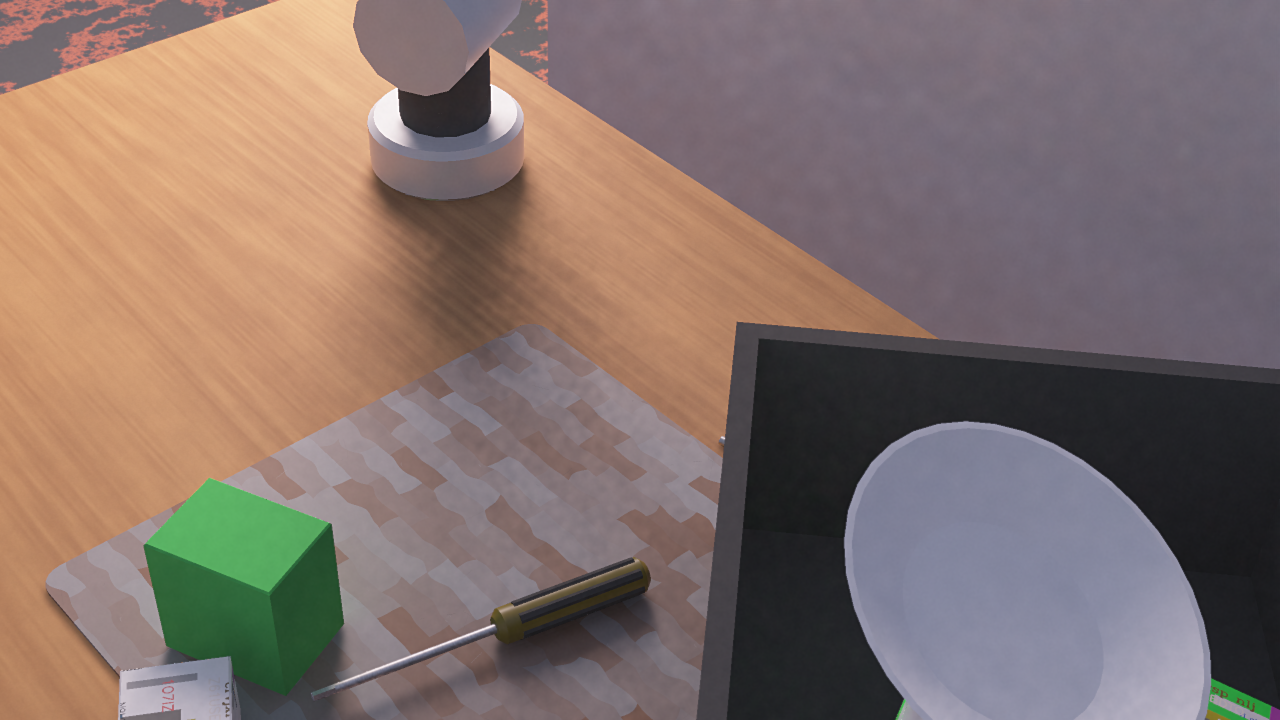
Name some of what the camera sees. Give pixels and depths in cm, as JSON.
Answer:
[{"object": "screwdriver", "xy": [531, 614], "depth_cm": 75.1}]

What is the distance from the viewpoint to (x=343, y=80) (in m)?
1.132

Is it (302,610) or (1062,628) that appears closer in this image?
(1062,628)

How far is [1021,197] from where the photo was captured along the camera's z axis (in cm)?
108.9

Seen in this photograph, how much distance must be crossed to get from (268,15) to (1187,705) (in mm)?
823

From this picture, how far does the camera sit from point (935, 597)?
0.631 meters

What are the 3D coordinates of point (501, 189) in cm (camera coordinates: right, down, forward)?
(-8.4, -10.4, 103.8)

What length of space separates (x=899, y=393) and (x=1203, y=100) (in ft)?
1.072

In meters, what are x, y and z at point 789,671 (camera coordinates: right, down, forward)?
(0.066, 0.137, 0.747)

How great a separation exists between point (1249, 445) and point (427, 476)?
15.13 inches

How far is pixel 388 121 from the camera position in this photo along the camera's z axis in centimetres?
102.9

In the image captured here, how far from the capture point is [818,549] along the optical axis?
805 mm

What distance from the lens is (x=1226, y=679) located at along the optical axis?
750mm

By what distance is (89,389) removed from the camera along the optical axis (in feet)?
2.907

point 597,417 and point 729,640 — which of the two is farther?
point 597,417

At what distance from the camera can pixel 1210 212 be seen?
98.0 cm

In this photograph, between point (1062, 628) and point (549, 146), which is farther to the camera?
point (549, 146)

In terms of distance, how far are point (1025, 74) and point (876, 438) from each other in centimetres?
37.0
